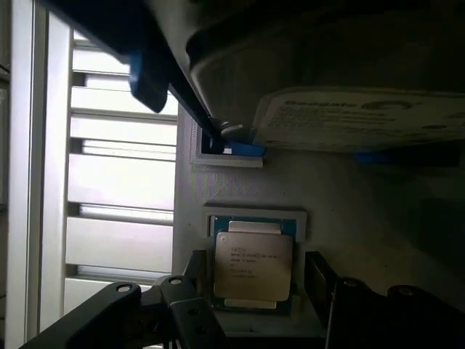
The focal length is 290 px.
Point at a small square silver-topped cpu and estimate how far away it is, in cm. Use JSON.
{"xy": [252, 262], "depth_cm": 15.5}
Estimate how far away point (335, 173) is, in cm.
16.3
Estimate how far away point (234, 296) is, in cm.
15.7
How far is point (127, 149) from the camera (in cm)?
17.4
